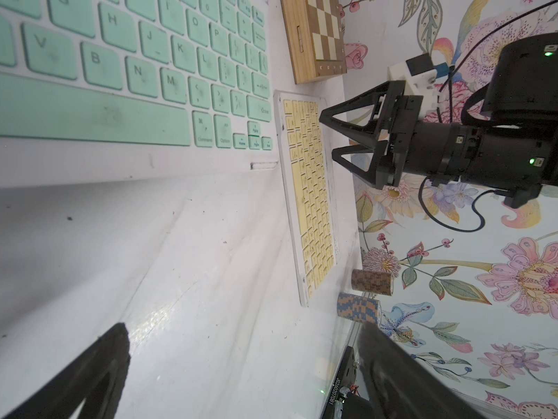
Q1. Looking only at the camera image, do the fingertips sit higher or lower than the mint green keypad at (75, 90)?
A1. lower

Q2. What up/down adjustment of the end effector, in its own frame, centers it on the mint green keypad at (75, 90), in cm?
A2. 8.4 centimeters up

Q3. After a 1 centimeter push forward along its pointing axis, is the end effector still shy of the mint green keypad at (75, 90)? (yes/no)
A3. yes

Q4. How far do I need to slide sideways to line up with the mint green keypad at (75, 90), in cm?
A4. 6.3 centimeters left

